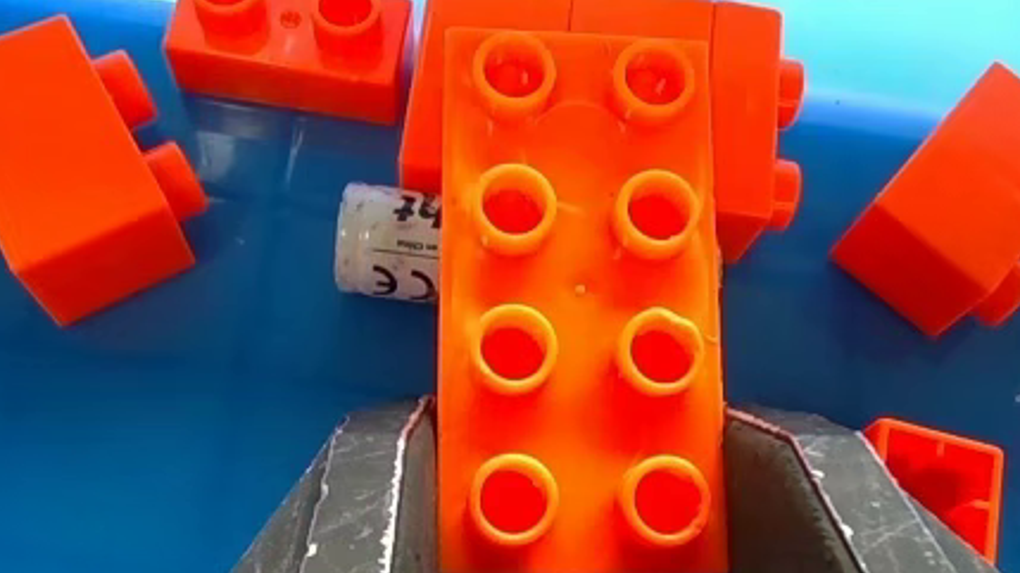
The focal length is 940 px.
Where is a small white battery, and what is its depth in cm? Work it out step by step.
Pixel: (381, 246)
Opposite edges: (383, 296), (392, 190)
Apparent size = sqrt((392 - 383)^2 + (296 - 190)^2) = 106 px
True size ≈ 1.4 cm
Distance = focal length * true size / apparent size = 940 * 1.4 / 106 = 12.4 cm
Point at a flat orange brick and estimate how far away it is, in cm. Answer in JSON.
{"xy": [578, 296], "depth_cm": 9.6}
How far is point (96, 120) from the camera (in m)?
0.112
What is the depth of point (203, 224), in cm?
12.5
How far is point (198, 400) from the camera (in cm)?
11.7
